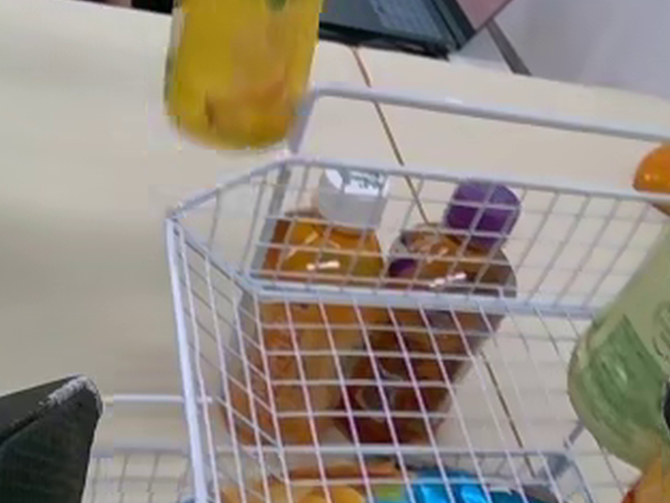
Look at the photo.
> What's the camera depth reading for the spot at pixel (x=647, y=349), in cm? Leave out the unit.
24.5
> Range to the spot at pixel (x=382, y=69), in cm? Leave out the unit.
76.5
> How far is the spot at pixel (x=431, y=31) from me, looking through this camera, in cm? Leave out the unit.
115.4
> does the spot at pixel (x=125, y=459) sit further than 20 cm away from the lens
Yes.
> how far away is the spot at pixel (x=382, y=69) from the spot at pixel (x=161, y=452)
Measure in cm. Leave out the unit.
47.6
> What is the Euclidean distance between the spot at pixel (x=431, y=31) and the spot at pixel (x=125, y=459), in cm? Leave out the unit.
89.9
